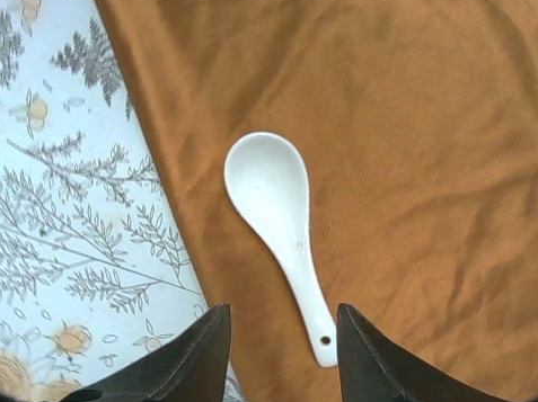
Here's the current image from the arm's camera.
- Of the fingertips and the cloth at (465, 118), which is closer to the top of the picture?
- the cloth at (465, 118)
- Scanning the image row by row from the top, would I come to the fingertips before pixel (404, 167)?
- no
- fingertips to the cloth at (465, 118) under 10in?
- yes
